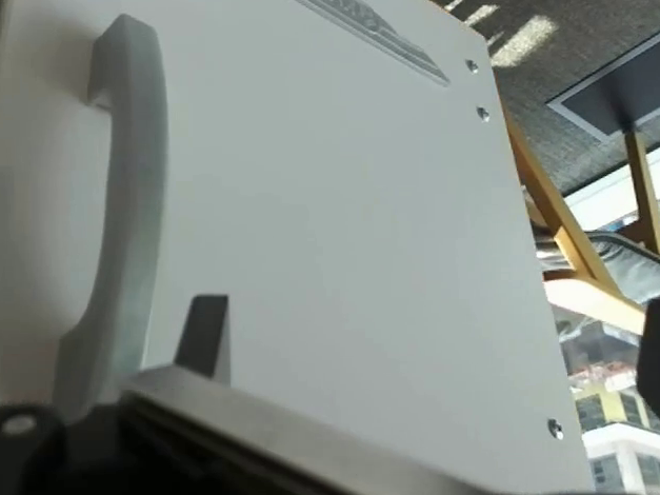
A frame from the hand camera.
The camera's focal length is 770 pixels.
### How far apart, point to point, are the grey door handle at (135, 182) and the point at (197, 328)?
The point at (197, 328) lies at a distance from the grey door handle at (135, 182) of about 59 mm.

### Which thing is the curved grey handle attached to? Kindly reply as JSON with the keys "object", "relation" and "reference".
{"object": "curved grey handle", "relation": "on", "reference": "white door or panel"}

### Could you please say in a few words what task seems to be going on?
Possibly reaching to open a white door

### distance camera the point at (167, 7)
The image puts the point at (167, 7) at a depth of 258 mm.

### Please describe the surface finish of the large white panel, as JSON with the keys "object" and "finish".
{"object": "large white panel", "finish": "smooth and plain"}

